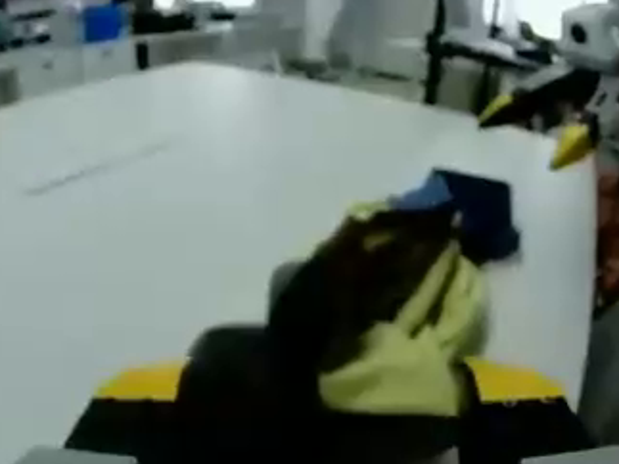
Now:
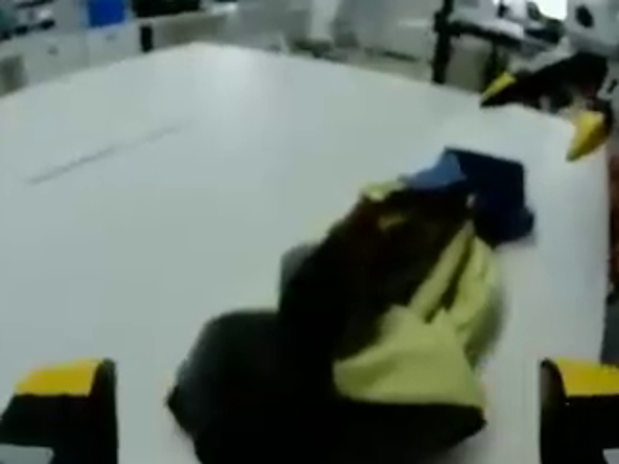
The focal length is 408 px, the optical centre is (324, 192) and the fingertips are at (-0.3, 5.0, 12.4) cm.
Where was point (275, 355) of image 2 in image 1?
[264, 367]
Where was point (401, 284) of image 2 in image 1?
[386, 301]
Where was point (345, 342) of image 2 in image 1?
[331, 356]
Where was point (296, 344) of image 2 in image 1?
[284, 357]
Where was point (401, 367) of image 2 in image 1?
[385, 380]
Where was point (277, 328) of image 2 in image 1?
[267, 342]
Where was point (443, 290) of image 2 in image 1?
[428, 307]
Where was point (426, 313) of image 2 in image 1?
[411, 329]
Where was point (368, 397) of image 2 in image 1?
[354, 408]
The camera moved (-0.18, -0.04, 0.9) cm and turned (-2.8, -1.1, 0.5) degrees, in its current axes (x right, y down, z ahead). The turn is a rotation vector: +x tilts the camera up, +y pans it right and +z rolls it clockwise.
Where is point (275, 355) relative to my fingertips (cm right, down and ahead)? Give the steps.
Match in image 1: (264, 367)
Lens distortion: too large to triangulate
Estimated depth ~ 16.6 cm
Right of the camera ~ -2.2 cm
Down from the camera ~ 7.1 cm
Offset = (right, down, depth) - fingertips = (-2.2, 7.1, 16.6) - (-0.3, 5.0, 12.4) = (-1.9, 2.1, 4.2) cm
Would closing now pinch that exact spot? no
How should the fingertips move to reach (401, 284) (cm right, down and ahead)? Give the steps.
Match in image 1: (386, 301)
Lens distortion: small
Without the rotation = (386, 301) rotated by (2.8, 1.1, -0.5) degrees = (394, 280)
Disparity in x = 394 - 401 = -7 px, too small to triangulate
Estimated depth ~ 24.1 cm
Right of the camera ~ 4.7 cm
Down from the camera ~ 5.6 cm
Offset = (right, down, depth) - fingertips = (4.7, 5.6, 24.1) - (-0.3, 5.0, 12.4) = (5.0, 0.6, 11.7) cm
Would closing now pinch that exact spot? no
